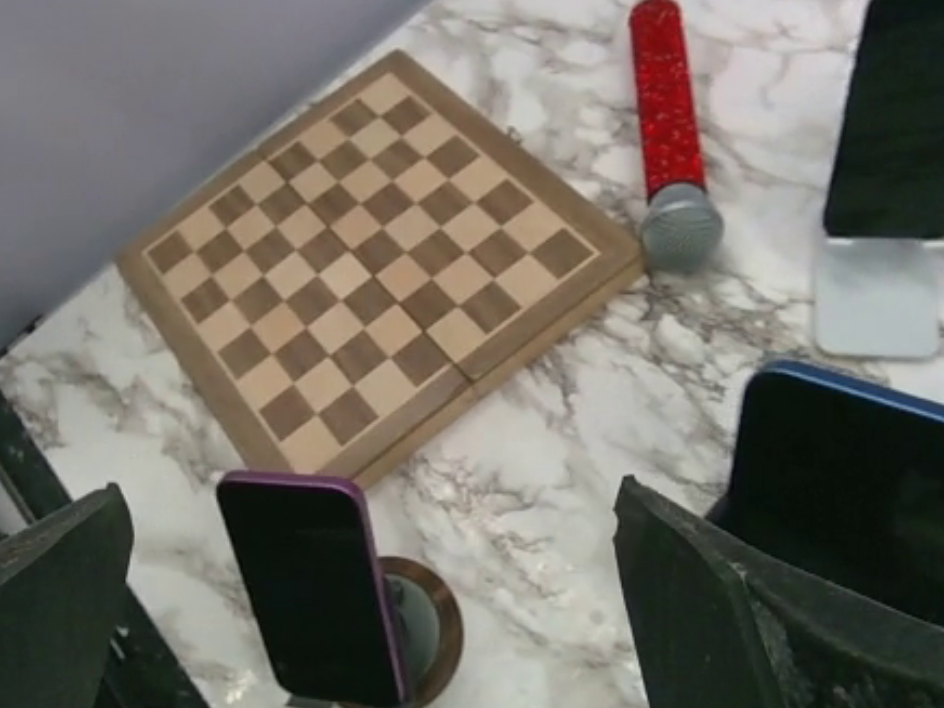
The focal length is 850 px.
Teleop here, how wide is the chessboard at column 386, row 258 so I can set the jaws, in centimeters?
28.6
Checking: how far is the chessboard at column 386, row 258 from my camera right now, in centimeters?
59.7
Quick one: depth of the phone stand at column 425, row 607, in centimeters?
48.3
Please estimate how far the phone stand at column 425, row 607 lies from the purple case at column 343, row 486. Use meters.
0.150
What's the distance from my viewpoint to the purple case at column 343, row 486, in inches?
14.3
